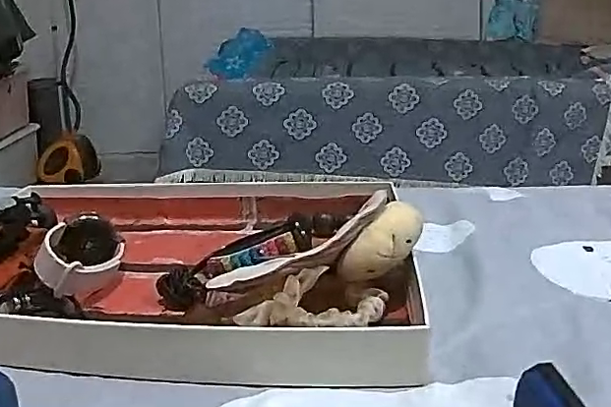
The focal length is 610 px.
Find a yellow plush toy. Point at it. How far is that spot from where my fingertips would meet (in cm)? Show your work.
Where the fingertips would meet: pixel (264, 370), depth ≈ 12.9 cm
Yellow plush toy: pixel (384, 245), depth ≈ 33.4 cm
Forward = object depth - fingertip depth = 33.4 - 12.9 = 20.5 cm
Right of the fingertips ≈ 6.8 cm
Down from the fingertips ≈ -1.3 cm
Straight-line distance = √(forward² + right² + down²) = √(20.5² + 6.8² + (-1.3)²) = 21.6 cm
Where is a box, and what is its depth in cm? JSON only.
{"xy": [389, 356], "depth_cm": 27.9}
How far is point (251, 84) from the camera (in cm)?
159.1
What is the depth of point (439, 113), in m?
1.566
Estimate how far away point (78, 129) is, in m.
3.518
